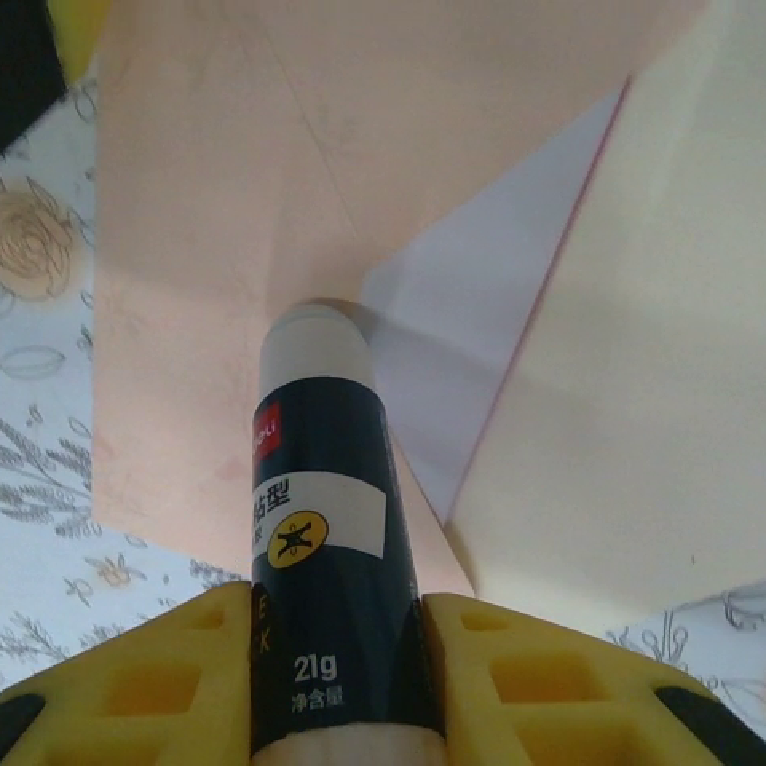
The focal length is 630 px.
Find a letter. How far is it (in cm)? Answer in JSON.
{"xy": [487, 310], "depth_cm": 12.4}
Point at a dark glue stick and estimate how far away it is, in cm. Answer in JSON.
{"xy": [318, 479], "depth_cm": 9.5}
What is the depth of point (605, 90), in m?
0.10
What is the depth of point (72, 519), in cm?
18.0
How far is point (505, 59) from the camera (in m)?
0.11
